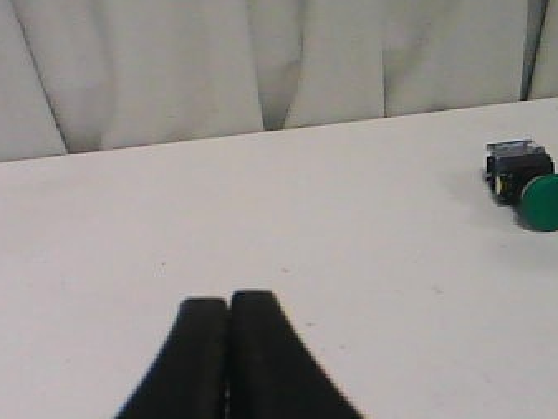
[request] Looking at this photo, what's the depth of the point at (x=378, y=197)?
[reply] 58.6 centimetres
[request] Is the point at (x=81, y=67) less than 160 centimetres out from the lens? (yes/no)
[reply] yes
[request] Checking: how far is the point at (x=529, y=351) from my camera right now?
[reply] 43.0 centimetres
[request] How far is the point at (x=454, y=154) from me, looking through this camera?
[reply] 64.8 centimetres
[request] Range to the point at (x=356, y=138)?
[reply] 67.2 centimetres
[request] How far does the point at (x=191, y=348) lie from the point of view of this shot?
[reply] 10.1 centimetres
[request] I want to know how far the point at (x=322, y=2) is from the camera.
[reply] 61.7 centimetres
